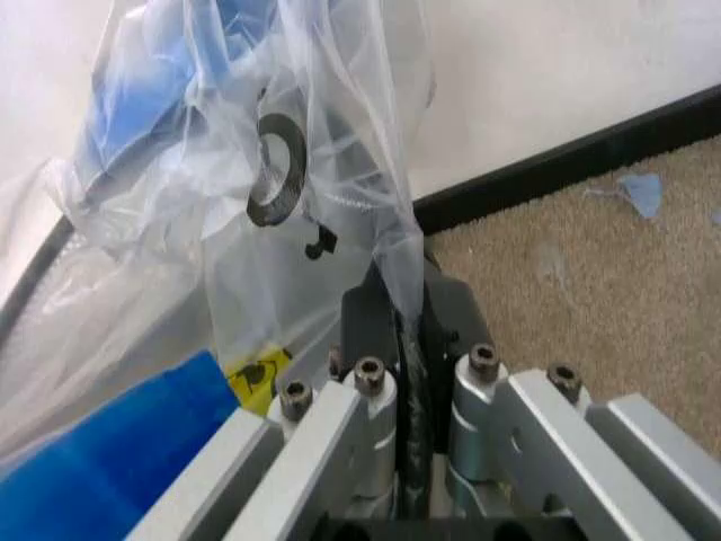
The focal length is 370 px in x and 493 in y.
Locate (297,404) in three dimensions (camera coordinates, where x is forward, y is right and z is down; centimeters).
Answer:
(8.1, -1.3, 2.2)

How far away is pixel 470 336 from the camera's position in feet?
0.325

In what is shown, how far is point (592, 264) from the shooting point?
1.356 feet

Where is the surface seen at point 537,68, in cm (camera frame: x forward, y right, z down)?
(38.1, 19.3, -16.2)

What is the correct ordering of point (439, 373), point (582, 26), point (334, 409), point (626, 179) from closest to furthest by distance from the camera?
point (334, 409) → point (439, 373) → point (582, 26) → point (626, 179)

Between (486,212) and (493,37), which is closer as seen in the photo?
(493,37)

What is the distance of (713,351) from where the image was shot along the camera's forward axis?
13.27 inches

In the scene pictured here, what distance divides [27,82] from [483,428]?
523 millimetres

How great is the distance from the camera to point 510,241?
457mm

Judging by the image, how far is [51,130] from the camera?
0.421 metres

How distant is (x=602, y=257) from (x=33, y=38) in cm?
63.2

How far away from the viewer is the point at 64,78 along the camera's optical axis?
386mm

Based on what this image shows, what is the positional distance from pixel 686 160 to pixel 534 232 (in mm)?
184

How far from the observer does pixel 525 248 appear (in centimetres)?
44.6

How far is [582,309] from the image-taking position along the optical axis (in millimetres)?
394

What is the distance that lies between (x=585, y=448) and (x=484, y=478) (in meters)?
0.033

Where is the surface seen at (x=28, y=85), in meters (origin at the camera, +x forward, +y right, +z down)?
(0.391, -0.356, -0.152)

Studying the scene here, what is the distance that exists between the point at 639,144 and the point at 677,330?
17.8cm

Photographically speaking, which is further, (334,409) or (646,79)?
(646,79)

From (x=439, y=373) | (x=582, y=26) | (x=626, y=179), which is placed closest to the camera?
(x=439, y=373)

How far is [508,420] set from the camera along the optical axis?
0.081m

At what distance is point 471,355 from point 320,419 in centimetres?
4.1
